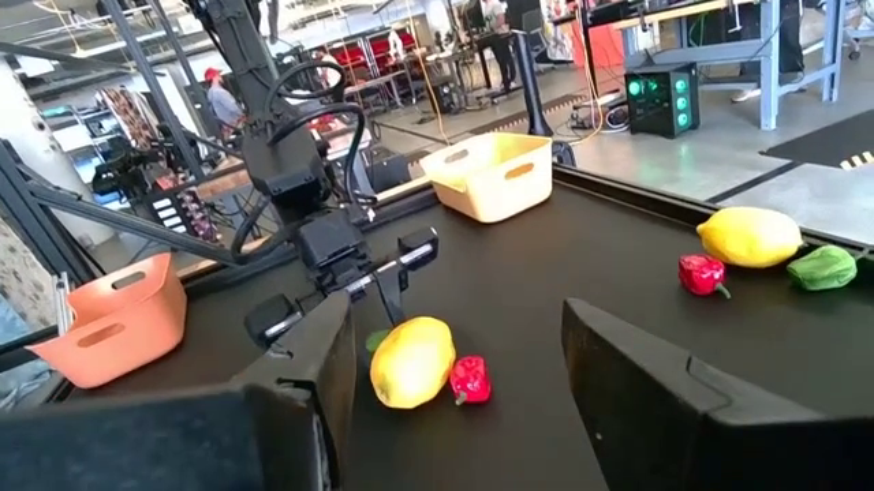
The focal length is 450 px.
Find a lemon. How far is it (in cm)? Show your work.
Position in the image: (751, 236)
Endpoints: (749, 207), (749, 266)
Size in pixels = 266 - 207 = 59 px
Physical size ~ 4.8 cm
Distance from the camera = focal length * physical size / size in pixels = 450 * 4.8 / 59 = 36.6 cm
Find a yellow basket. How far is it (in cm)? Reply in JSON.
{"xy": [489, 172], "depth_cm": 57.6}
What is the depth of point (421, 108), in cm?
476.0
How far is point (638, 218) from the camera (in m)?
0.502
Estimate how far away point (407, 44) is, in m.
4.559
